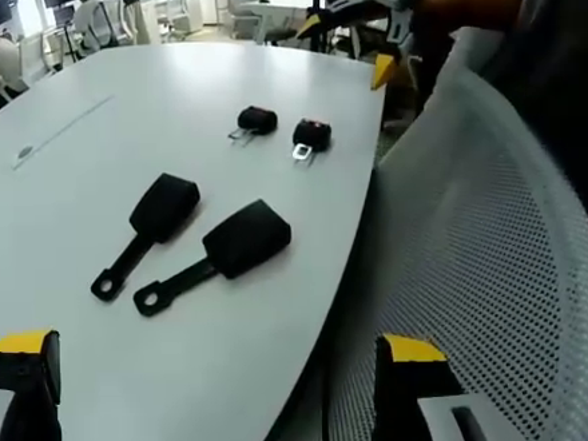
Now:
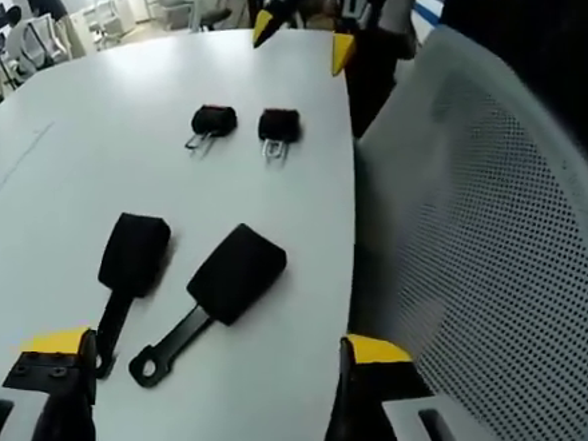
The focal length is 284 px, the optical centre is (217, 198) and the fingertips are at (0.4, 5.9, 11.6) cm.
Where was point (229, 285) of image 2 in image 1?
[238, 243]
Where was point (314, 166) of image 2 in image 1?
[336, 172]
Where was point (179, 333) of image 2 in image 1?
[185, 276]
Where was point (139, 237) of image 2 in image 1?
[172, 194]
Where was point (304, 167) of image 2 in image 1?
[326, 172]
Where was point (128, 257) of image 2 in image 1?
[158, 209]
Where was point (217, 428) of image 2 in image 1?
[197, 364]
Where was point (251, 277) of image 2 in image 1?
[259, 243]
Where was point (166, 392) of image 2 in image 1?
[163, 322]
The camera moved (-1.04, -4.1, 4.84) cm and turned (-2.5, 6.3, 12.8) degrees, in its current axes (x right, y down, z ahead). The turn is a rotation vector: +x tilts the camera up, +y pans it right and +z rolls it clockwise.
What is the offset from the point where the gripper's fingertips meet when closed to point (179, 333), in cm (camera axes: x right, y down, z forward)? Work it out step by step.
In image 1: (185, 276)
Lens distortion: too large to triangulate
Estimated depth: about 21.3 cm
Right of the camera: about -3.1 cm
Down from the camera: about 11.0 cm
Offset = (right, down, depth) - fingertips = (-3.1, 11.0, 21.3) - (0.4, 5.9, 11.6) = (-3.5, 5.1, 9.7) cm
Between the fingers? no
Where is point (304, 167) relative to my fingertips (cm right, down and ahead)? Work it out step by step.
In image 1: (326, 172)
Lens distortion: too large to triangulate
Estimated depth: about 31.5 cm
Right of the camera: about 9.9 cm
Down from the camera: about -3.6 cm
Offset = (right, down, depth) - fingertips = (9.9, -3.6, 31.5) - (0.4, 5.9, 11.6) = (9.5, -9.5, 19.9) cm
Between the fingers? no
